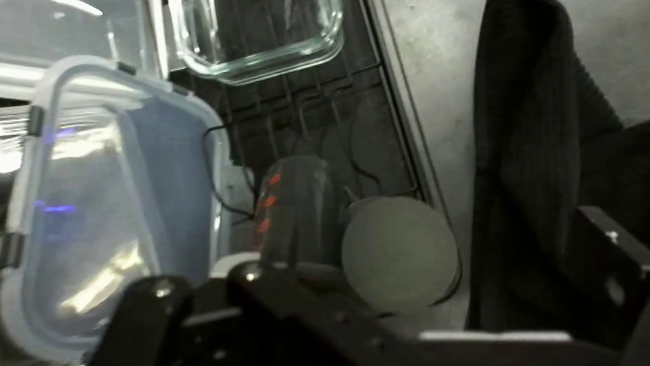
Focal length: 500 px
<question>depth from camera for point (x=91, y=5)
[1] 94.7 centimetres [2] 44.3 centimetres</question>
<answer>2</answer>
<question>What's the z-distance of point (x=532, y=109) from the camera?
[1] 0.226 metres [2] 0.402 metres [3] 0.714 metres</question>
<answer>2</answer>
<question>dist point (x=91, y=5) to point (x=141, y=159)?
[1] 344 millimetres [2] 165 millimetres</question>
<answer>2</answer>
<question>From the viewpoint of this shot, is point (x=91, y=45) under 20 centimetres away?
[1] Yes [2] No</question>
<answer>2</answer>
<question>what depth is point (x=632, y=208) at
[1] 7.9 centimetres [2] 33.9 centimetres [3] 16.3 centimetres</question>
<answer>2</answer>
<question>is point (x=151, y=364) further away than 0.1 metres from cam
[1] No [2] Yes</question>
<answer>1</answer>
